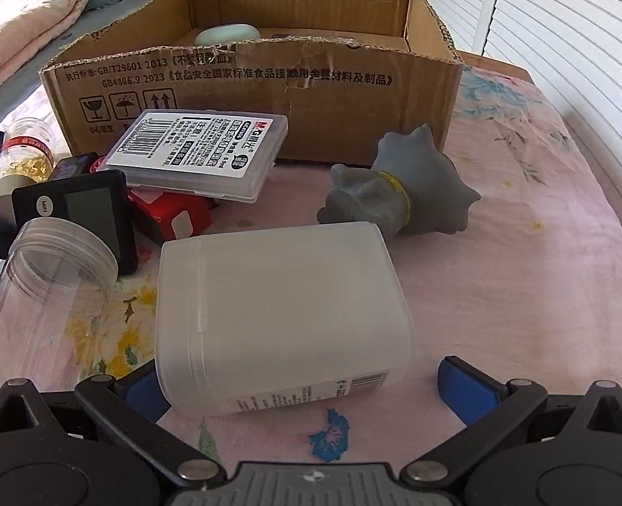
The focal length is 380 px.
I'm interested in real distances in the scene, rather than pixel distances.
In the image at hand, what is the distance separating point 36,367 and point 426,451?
175 mm

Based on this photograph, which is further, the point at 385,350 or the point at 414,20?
the point at 414,20

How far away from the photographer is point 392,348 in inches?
4.62

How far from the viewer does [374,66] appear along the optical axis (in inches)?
6.88

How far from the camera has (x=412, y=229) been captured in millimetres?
180

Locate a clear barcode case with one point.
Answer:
[197,152]

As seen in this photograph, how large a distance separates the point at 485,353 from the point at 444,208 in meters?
0.069

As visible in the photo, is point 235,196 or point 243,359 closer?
point 243,359

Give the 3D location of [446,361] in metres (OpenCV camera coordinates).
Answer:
(0.047, 0.038, 0.127)

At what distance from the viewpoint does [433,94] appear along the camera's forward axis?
182 mm

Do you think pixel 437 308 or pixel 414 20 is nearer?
pixel 437 308

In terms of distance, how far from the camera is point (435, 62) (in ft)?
0.551

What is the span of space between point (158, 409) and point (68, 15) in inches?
45.39

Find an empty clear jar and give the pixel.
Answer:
(46,296)

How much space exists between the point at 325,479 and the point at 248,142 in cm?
15.3

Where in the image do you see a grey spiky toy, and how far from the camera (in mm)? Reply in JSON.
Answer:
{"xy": [400, 191], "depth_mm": 163}

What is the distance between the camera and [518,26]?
1.689ft

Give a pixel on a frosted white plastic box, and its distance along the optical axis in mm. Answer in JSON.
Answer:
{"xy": [280, 319], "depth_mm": 118}

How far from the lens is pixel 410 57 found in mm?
168

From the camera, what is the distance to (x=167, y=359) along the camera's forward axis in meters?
0.106

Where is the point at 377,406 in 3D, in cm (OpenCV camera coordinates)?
(2.6, 5.9, 14.0)
